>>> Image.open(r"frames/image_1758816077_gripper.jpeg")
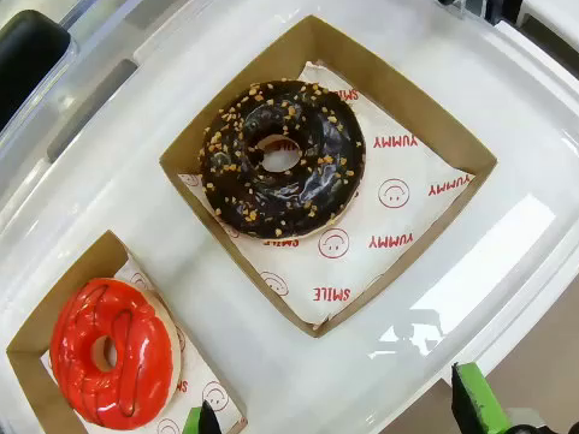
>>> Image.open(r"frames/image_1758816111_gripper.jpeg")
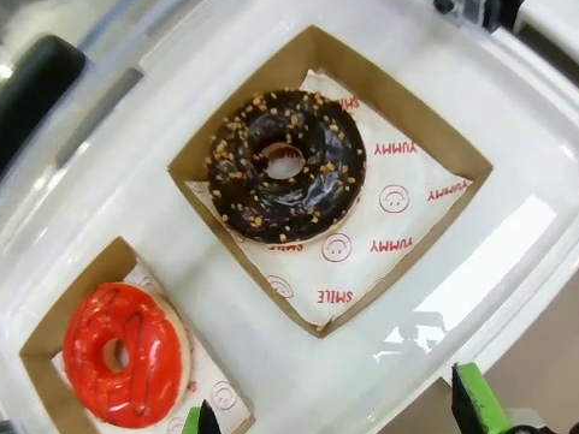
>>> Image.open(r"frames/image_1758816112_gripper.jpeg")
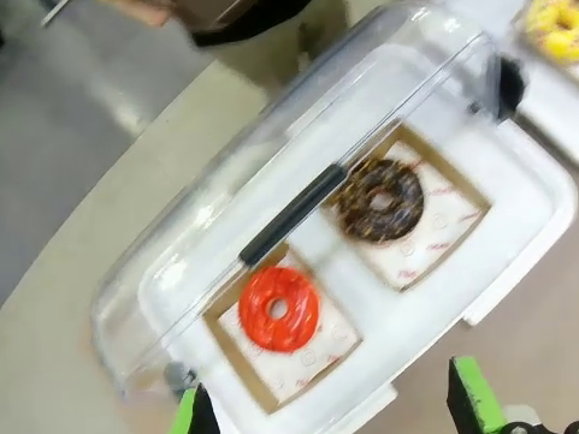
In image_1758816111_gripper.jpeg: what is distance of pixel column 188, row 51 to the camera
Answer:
roughly 30.6cm
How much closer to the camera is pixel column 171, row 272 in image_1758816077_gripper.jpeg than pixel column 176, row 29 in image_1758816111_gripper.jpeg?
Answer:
4.8cm
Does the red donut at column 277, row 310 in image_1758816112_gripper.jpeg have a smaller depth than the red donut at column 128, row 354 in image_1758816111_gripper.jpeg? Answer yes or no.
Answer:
no
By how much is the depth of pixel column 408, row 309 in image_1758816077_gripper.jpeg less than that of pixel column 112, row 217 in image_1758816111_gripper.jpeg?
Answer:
6.3cm
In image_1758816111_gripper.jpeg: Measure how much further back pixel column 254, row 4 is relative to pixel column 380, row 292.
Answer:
roughly 6.9cm
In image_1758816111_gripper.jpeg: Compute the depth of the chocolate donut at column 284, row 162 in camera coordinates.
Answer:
roughly 25.2cm
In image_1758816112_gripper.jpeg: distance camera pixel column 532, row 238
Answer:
roughly 40.1cm
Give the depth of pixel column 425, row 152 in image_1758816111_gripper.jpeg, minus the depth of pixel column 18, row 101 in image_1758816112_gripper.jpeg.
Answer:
-197.3cm
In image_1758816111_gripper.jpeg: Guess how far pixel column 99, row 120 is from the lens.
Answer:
roughly 30.6cm
